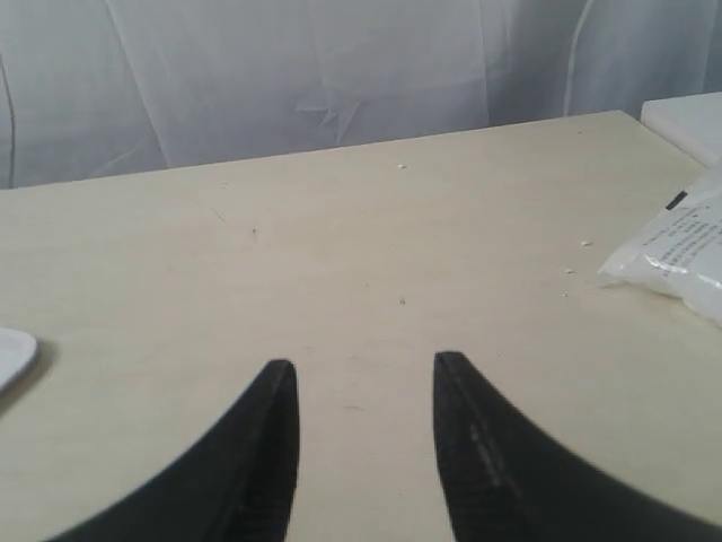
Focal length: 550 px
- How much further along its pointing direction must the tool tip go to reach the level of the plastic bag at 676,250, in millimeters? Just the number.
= 246
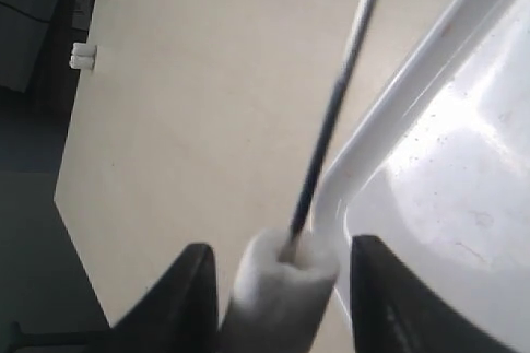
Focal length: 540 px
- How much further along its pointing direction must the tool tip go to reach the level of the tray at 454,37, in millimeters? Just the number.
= 122
